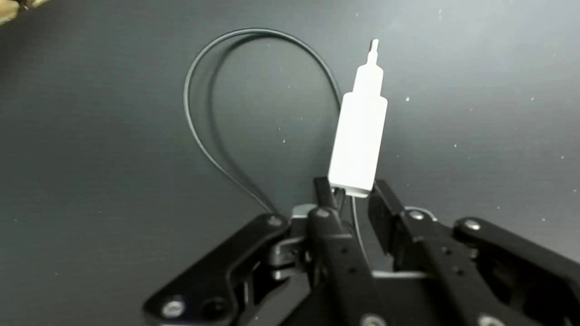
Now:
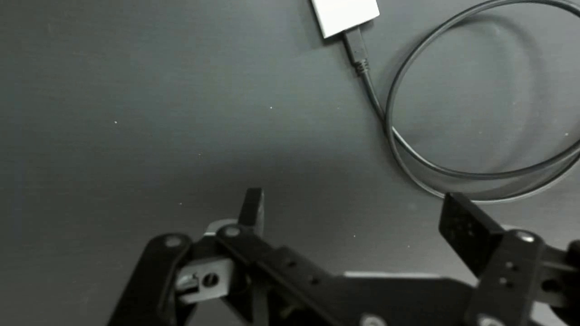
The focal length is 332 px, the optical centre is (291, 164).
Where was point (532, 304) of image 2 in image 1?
on the gripper
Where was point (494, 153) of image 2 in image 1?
hidden
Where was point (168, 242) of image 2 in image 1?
on the gripper
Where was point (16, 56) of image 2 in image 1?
out of view
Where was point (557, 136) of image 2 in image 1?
hidden
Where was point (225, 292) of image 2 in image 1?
on the gripper
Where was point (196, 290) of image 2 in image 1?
on the gripper
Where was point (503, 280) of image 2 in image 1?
on the gripper
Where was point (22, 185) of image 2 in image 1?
out of view
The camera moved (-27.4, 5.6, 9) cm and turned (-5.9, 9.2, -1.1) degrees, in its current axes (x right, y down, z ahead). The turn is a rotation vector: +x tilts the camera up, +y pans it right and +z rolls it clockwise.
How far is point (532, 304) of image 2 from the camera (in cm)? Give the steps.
Same point in image 1: it moves with the camera, so can't triangulate
Depth by eye ≈ 7.8 cm
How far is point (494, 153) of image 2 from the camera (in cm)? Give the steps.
Same point in image 1: hidden, so can't triangulate
Depth by eye ≈ 26.8 cm
